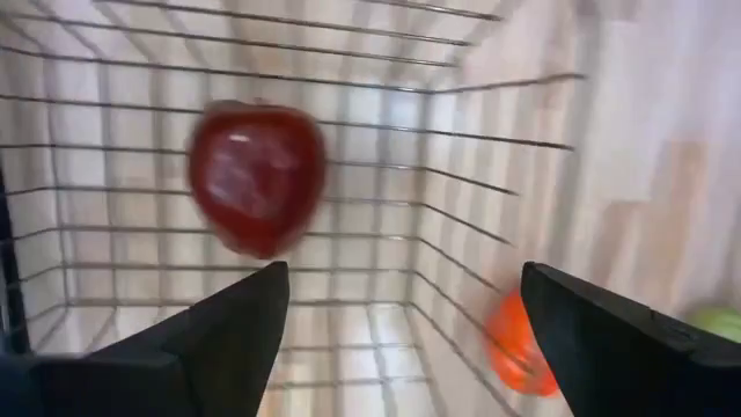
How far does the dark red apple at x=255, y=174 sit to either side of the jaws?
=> left by 6.6 cm
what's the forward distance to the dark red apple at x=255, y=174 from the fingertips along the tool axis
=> 7.5 cm
